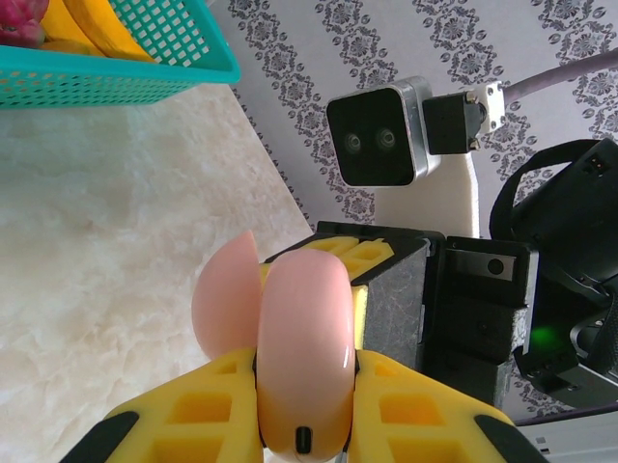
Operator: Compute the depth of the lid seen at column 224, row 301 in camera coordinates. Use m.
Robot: I'd say 0.101 meters.
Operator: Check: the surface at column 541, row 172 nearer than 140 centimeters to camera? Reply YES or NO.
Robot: YES
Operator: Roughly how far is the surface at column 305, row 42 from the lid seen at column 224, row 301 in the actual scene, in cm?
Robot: They're about 65.3 centimeters apart.
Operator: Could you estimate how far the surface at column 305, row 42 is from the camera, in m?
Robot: The depth is 0.653 meters.
